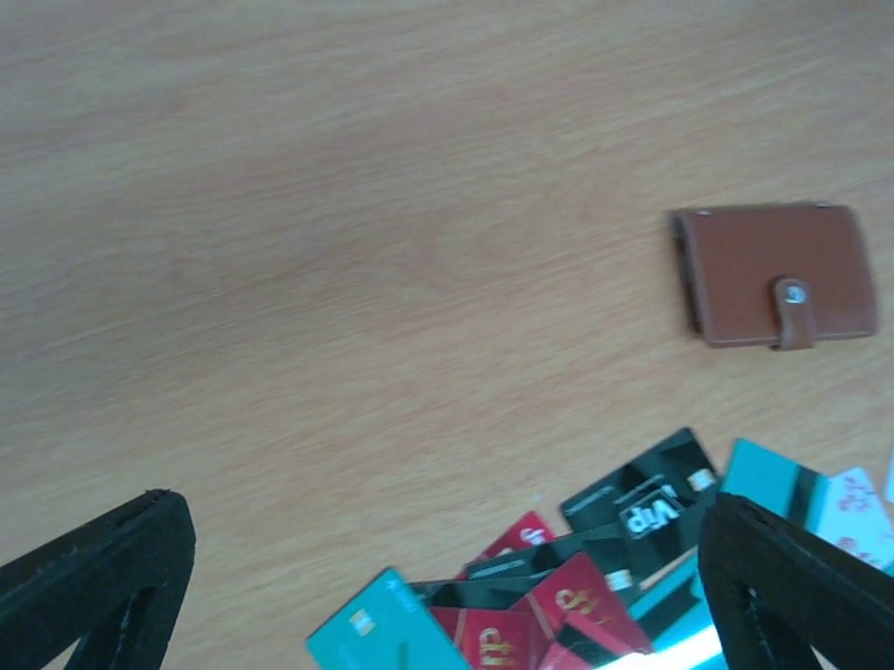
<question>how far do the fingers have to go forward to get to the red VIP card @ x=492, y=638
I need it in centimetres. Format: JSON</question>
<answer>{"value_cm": 10.1}</answer>
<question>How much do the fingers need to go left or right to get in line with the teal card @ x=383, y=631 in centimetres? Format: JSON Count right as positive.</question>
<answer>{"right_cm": -3.1}</answer>
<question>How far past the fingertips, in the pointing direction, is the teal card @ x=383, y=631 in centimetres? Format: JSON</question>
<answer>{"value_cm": 10.0}</answer>
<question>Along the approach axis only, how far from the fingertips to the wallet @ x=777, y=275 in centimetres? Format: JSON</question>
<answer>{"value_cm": 21.3}</answer>
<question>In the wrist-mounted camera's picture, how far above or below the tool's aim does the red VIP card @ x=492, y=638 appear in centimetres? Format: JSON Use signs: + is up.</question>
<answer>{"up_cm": -17.7}</answer>
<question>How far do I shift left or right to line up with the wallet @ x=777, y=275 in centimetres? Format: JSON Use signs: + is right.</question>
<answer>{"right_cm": 18.0}</answer>
